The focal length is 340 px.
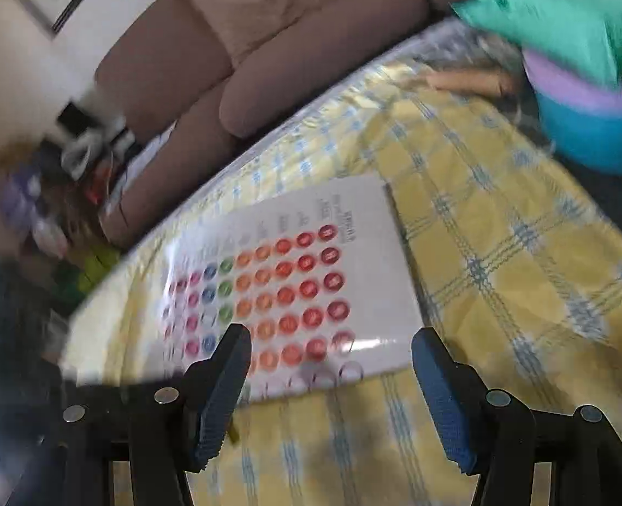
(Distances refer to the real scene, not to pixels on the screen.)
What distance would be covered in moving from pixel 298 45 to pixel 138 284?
0.701 m

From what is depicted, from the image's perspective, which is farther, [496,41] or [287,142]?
[287,142]

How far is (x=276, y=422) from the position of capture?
0.156m

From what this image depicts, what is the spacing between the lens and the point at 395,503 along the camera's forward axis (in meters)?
0.099

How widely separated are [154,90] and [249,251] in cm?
140.9

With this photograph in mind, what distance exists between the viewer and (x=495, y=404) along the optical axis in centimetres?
6.9

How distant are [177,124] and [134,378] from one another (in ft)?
3.154

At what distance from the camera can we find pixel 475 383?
0.256 feet

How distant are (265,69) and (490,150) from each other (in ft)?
2.577

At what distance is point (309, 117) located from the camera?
346 millimetres

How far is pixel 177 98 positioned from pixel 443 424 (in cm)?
147.9

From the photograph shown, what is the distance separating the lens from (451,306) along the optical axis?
13.4 centimetres

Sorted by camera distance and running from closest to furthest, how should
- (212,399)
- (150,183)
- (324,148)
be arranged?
1. (212,399)
2. (324,148)
3. (150,183)

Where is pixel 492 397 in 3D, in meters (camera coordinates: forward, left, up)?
(0.072, -0.046, -0.038)

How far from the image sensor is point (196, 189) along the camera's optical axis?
3.027ft

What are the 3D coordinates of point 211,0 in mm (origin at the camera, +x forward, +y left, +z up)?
(953, 386, 928)

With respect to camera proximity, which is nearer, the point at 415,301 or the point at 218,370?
the point at 218,370

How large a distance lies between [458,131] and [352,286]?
123 mm

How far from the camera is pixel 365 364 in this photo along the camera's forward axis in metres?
0.133

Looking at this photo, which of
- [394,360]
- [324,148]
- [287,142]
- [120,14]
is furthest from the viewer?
[120,14]

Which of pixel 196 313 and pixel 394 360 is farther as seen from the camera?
pixel 196 313

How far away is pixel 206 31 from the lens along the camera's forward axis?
3.573 ft

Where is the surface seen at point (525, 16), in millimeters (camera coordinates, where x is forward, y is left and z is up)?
(106, -100, 112)
